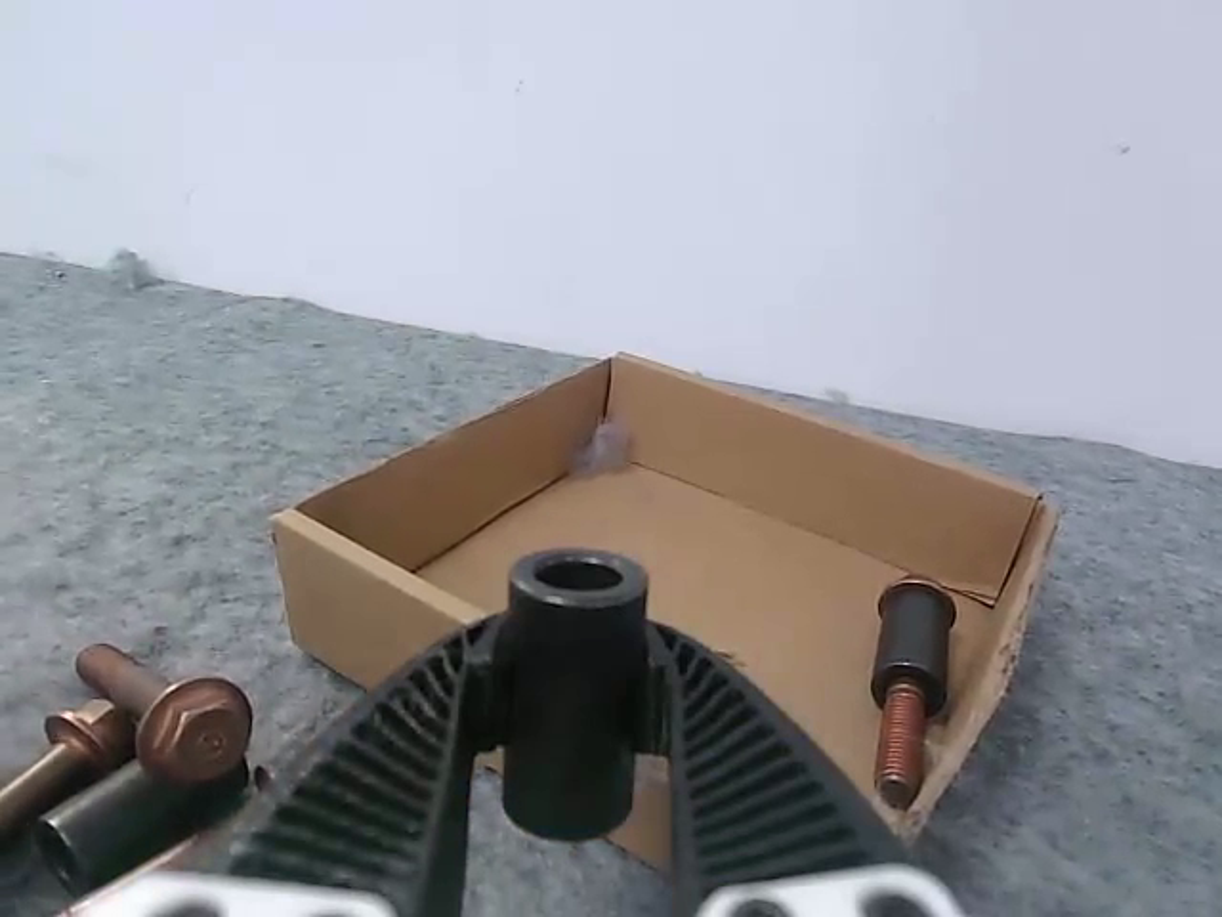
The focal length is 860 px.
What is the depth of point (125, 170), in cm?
49.3
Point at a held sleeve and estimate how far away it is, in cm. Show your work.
Pixel: (575, 698)
Edge pixels: (568, 840), (578, 549)
Apparent size = sqrt((578 - 568)^2 + (840 - 549)^2) = 291 px
Actual size ≈ 3.9 cm
Distance = focal length * actual size / apparent size = 860 * 3.9 / 291 = 11.5 cm
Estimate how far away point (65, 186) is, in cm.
51.0
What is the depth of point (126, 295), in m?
0.478
